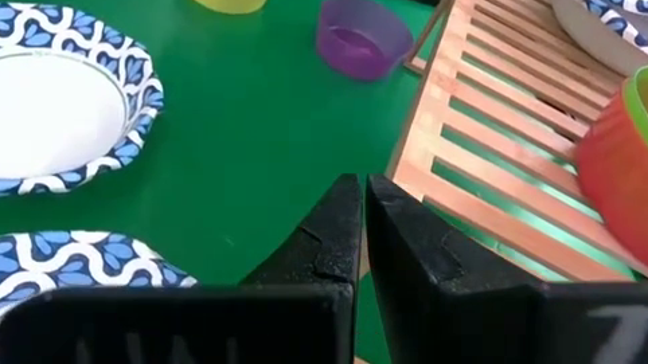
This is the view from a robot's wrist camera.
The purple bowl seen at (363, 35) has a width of 0.110 m.
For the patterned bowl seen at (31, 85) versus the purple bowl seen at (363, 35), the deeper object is the purple bowl.
